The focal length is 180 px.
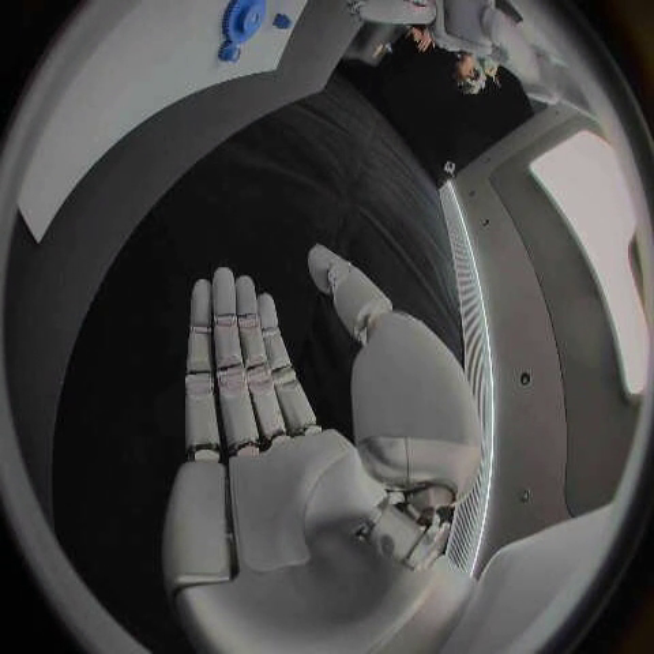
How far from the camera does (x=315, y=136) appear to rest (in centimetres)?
96.2

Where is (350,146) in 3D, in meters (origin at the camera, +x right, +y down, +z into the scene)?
(0.232, -1.143, 1.181)

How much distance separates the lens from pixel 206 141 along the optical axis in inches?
7.85

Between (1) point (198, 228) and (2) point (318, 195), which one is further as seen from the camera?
(2) point (318, 195)

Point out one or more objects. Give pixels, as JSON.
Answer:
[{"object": "blue disc", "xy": [244, 21]}]

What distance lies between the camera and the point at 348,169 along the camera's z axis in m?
1.056

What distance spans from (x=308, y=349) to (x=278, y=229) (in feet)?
1.258

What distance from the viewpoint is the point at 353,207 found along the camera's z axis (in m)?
0.975

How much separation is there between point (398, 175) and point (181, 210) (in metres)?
1.853

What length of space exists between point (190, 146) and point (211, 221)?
0.398 meters

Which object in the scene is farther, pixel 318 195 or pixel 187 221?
pixel 318 195

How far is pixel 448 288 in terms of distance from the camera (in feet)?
5.206

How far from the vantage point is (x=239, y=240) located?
22.19 inches

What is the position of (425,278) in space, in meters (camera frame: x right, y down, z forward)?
(0.827, -0.310, 1.310)

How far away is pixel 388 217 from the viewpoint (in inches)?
47.01

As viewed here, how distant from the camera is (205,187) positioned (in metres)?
0.522

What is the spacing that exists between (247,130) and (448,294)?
191.7cm
